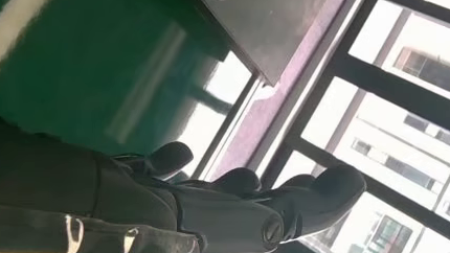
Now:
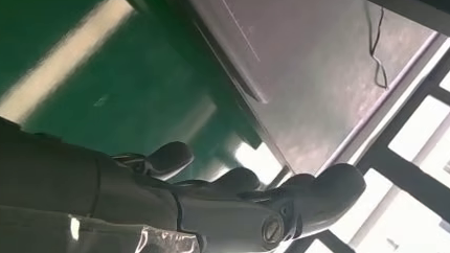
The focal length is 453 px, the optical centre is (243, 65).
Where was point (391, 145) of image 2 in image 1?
[352, 51]
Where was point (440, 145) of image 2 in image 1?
[397, 44]
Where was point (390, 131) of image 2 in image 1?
[349, 37]
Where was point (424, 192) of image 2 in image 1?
[388, 91]
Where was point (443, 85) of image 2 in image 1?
out of view
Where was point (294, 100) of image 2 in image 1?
[251, 0]
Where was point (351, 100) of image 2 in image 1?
out of view
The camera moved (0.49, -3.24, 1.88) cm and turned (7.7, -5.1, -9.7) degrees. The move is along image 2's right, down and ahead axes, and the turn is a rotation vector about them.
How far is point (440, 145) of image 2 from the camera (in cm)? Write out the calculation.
Match in image 1: (397, 44)
Lens distortion: small
Without the rotation = (397, 44) rotated by (-7.7, 5.1, 9.7) degrees = (441, 136)
Disparity in y = 136 - 145 = -9 px, too small to triangulate
Depth: about 193.8 cm
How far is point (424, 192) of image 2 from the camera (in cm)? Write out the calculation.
Match in image 1: (388, 91)
Lens distortion: small
Without the rotation = (388, 91) rotated by (-7.7, 5.1, 9.7) degrees = (425, 184)
Disparity in y = 184 - 192 = -8 px, too small to triangulate
Depth: about 178.8 cm
